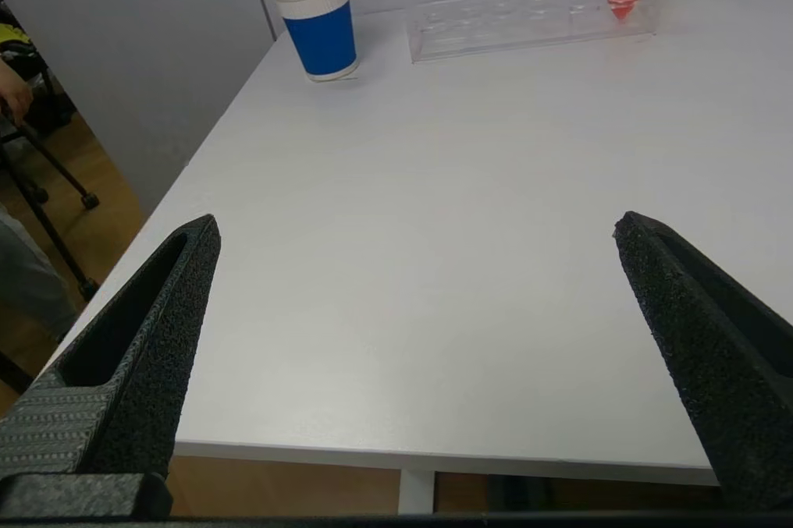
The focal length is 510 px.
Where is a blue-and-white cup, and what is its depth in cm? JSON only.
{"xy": [314, 10], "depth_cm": 49.1}
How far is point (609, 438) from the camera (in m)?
0.216
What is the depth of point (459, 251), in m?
0.318
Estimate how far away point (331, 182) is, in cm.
40.3
